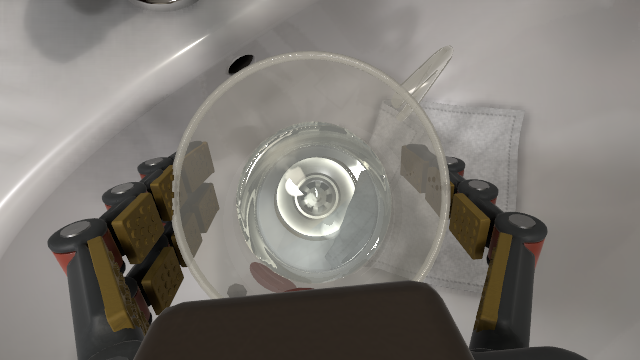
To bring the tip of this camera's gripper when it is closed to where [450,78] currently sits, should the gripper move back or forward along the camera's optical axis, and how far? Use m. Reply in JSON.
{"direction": "forward", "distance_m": 0.069}

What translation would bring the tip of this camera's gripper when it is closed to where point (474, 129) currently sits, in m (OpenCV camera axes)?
(0.128, -0.036, 0.068)

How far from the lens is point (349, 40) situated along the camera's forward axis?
20.2cm

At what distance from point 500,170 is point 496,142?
22mm

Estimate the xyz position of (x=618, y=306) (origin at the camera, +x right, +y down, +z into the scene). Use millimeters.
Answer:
(169, 72, 171)

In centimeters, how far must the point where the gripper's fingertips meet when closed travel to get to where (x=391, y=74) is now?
12.5

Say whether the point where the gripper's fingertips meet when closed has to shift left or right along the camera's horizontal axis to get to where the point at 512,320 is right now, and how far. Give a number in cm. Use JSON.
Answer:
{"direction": "right", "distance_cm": 5.2}

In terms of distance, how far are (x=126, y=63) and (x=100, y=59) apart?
0.013 metres

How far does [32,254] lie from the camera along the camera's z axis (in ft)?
0.499

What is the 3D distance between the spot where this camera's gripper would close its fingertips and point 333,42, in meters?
0.091

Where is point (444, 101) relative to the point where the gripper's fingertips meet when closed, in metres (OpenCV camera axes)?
(0.108, -0.060, 0.077)

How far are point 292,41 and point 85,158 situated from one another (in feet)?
0.405

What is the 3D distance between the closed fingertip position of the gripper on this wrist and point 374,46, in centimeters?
11.3

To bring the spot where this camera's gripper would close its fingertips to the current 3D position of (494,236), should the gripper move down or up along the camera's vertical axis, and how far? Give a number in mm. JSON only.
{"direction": "down", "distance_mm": 23}

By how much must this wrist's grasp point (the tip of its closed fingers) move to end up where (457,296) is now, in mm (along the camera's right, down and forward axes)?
(107, 89, 52)

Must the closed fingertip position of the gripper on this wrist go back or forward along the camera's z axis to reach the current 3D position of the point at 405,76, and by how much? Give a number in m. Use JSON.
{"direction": "forward", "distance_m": 0.073}

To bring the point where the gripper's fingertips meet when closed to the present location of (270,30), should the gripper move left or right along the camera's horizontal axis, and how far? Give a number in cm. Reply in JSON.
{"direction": "left", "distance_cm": 1.9}

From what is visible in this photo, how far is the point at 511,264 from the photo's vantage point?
8.5 centimetres

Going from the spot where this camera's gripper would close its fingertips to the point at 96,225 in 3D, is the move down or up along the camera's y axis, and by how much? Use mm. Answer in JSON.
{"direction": "down", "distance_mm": 18}

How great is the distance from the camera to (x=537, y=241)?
95 millimetres
